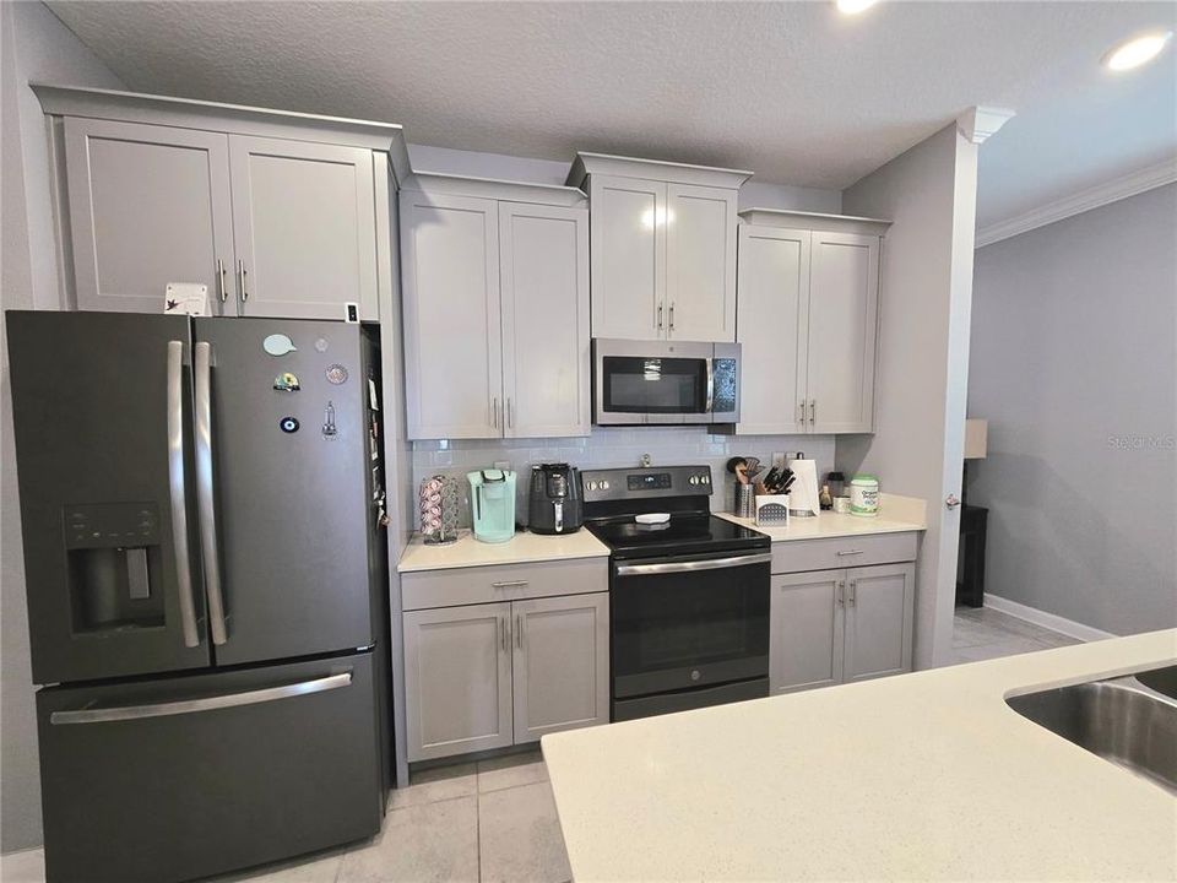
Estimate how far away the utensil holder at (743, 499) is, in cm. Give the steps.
Edges: (744, 483), (744, 519)
True size ≈ 19.6 cm
Size in the image = 519 - 483 = 36 px
Focal length ≈ 470 px
Depth = focal length * true size / size in the image = 470 * 19.6 / 36 = 255.9 cm
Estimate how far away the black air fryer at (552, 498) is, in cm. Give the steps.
Edges: (555, 462), (555, 535)
True size ≈ 34.2 cm
Size in the image = 535 - 462 = 73 px
Depth = focal length * true size / size in the image = 470 * 34.2 / 73 = 220.2 cm
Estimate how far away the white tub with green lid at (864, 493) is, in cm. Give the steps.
Edges: (864, 475), (864, 515)
True size ≈ 22.2 cm
Size in the image = 515 - 475 = 40 px
Depth = focal length * true size / size in the image = 470 * 22.2 / 40 = 260.9 cm
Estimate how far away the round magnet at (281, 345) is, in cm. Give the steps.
Edges: (262, 347), (296, 347)
True size ≈ 10.1 cm
Size in the image = 296 - 262 = 34 px
Depth = focal length * true size / size in the image = 470 * 10.1 / 34 = 139.6 cm
